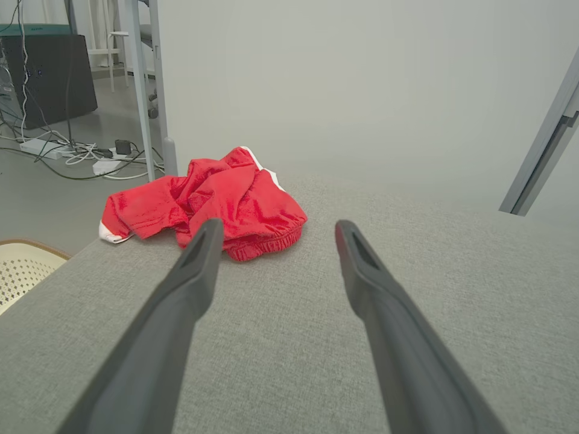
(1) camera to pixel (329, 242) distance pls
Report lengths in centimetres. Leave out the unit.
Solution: 33.9
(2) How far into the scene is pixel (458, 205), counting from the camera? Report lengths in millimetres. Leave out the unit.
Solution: 468
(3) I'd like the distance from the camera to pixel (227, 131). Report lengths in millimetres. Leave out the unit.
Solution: 899
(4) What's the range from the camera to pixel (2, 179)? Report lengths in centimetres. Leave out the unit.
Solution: 118.9
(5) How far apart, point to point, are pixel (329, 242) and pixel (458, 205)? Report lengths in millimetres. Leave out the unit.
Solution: 262
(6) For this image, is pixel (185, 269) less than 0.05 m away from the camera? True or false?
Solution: false
